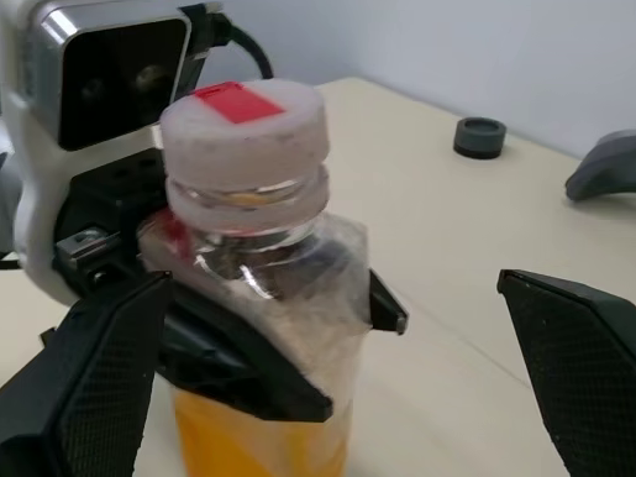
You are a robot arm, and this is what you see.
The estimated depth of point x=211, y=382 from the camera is 11.9 cm.
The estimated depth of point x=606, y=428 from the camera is 7.2 cm.
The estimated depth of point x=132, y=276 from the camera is 13.6 cm.
